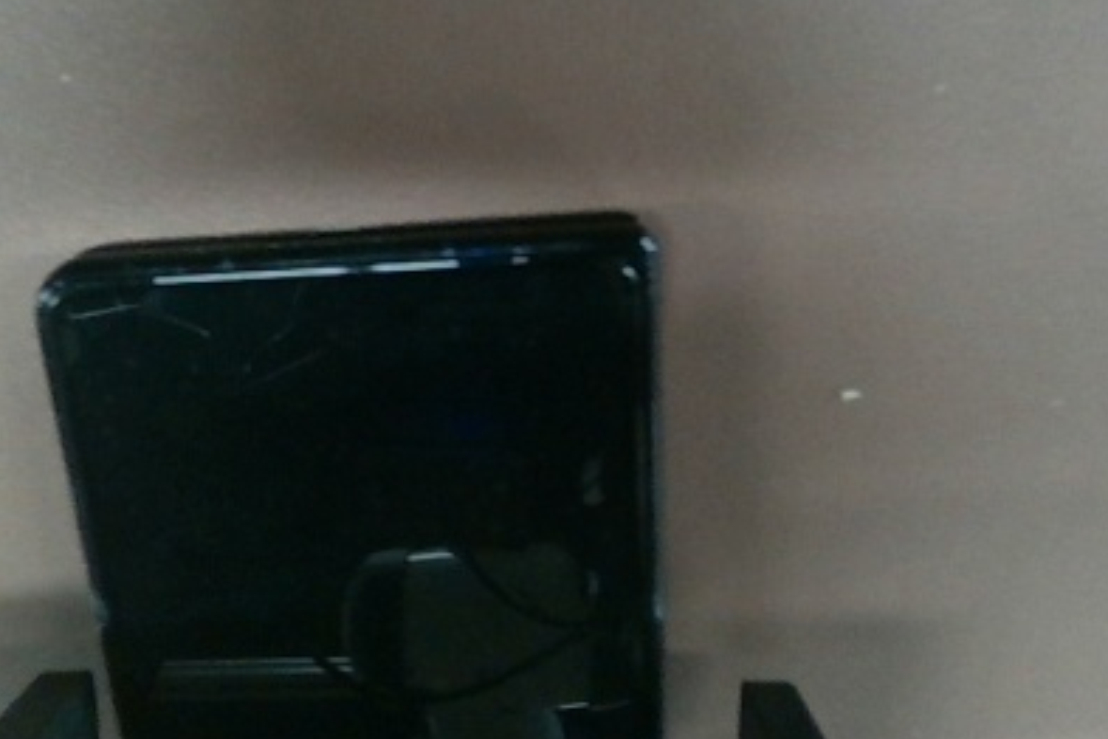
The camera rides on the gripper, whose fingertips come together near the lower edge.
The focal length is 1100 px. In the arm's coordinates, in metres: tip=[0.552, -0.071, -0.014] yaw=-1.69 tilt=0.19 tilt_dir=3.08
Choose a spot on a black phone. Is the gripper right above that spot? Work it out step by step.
Black phone: at (359, 562)
Spot straight below the gripper: (428, 706)
Gap right in the image ≈ -0.007 m
Gap up in the image ≈ 0.035 m
Image right, in the arm's axes = (cos(yaw), sin(yaw)) = (cos(-1.69), sin(-1.69)) = (-0.119, -0.993)
Image up, in the arm's axes = (-sin(yaw), cos(yaw)) = (0.993, -0.119)
Move = gap right × image right + gap up × image up = -0.007 × (-0.119, -0.993) + 0.035 × (0.993, -0.119) = (0.036, 0.003) m
Target = tip + move = (0.552, -0.071) + (0.036, 0.003) = (0.588, -0.068) m
Length of the move = √(0.036² + 0.003²) = 0.036 m
Lined up (within 0.02 m)? 0.036 ≥ 0.02, so no
